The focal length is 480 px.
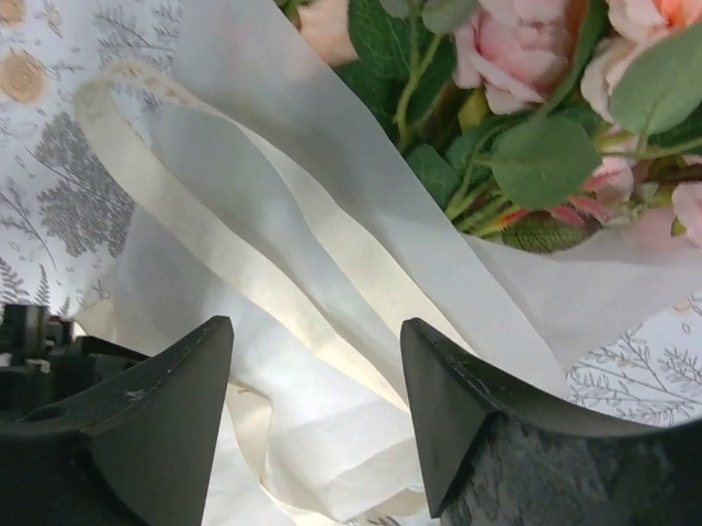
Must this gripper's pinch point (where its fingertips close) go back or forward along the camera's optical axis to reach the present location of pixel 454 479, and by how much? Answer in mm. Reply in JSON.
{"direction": "back", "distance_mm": 56}

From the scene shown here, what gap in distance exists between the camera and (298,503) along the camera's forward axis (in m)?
0.301

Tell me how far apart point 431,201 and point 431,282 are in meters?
0.039

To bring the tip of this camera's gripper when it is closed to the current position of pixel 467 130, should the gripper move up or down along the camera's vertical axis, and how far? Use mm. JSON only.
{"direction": "up", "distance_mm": 71}

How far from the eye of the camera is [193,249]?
25.4 centimetres

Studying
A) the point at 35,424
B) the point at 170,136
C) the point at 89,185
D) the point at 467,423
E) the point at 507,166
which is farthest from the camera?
the point at 89,185

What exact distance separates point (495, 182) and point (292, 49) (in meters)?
0.102

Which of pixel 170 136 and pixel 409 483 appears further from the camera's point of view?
pixel 409 483

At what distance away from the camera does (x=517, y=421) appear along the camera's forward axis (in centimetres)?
6.8

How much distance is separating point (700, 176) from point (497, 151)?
7.5 centimetres

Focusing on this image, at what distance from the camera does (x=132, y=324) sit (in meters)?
0.291

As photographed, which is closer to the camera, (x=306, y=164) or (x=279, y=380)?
(x=306, y=164)

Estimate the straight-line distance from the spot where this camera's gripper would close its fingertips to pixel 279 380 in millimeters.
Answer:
129

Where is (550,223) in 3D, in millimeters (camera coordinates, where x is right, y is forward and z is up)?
(81, 201, 16)

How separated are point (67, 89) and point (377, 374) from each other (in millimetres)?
246

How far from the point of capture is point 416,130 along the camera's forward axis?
0.202 meters

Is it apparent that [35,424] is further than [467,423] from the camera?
No

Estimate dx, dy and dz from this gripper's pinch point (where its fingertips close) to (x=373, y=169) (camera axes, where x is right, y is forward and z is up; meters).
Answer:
(0.021, 0.059, 0.061)

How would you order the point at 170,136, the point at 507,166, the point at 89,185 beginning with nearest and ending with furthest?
1. the point at 507,166
2. the point at 170,136
3. the point at 89,185

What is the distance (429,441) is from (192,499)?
0.184ft

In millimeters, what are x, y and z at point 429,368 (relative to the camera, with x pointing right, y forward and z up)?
(18, 114, -25)

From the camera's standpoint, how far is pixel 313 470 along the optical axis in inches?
11.26

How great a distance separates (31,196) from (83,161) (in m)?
0.049

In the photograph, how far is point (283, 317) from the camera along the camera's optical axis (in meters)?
0.247

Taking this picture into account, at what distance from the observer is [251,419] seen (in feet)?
0.895

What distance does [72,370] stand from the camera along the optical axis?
167mm

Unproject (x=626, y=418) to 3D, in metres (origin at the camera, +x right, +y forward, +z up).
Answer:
(0.157, 0.279, -0.089)
